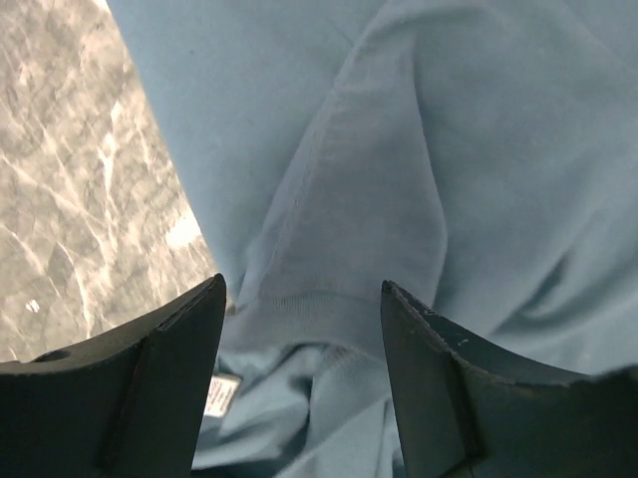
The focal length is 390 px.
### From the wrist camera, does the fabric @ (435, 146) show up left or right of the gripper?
right

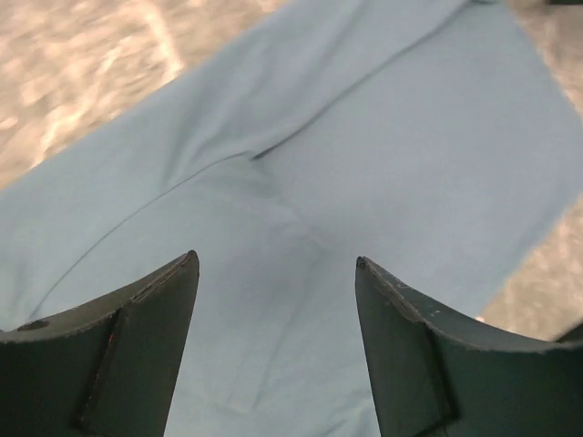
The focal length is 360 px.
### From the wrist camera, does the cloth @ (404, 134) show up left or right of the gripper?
right

